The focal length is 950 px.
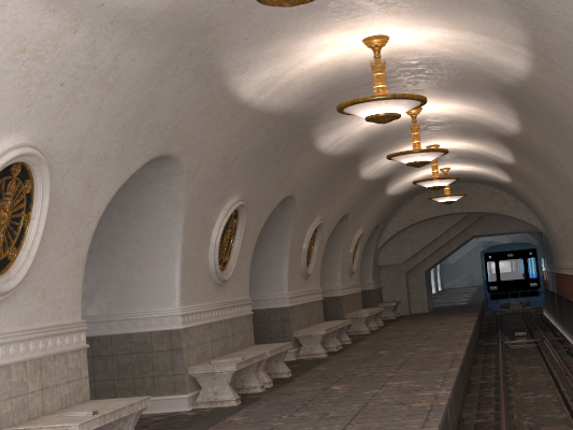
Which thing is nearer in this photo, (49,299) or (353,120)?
(49,299)

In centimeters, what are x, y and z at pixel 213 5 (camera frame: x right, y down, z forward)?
(-61, -176, 808)

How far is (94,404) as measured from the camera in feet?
27.6

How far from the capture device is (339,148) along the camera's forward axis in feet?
53.4

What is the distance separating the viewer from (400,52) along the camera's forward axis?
11.3 meters

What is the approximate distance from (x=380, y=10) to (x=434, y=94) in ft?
15.7

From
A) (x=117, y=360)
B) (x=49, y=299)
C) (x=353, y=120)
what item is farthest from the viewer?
(x=353, y=120)

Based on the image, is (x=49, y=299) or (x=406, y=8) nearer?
(x=49, y=299)

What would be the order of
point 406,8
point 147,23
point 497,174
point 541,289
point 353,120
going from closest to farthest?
point 147,23
point 406,8
point 353,120
point 497,174
point 541,289

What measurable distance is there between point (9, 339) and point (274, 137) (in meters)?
6.04

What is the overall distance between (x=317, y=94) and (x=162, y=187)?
2.57 meters

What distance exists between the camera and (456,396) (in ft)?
38.6

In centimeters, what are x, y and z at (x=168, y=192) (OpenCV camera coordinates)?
(-135, -25, 1110)

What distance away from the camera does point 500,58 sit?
10.6 metres

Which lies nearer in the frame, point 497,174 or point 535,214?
point 497,174

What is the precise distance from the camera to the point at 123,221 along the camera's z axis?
11.5 meters

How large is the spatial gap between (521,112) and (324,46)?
4.16 m

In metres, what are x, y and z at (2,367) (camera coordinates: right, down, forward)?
(-2.15, 1.16, 7.45)

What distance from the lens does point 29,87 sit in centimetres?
701

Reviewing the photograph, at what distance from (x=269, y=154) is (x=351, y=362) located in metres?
4.24

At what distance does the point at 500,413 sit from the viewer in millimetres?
14654

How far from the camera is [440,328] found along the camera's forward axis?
22451 mm

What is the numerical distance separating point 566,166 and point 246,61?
280 inches
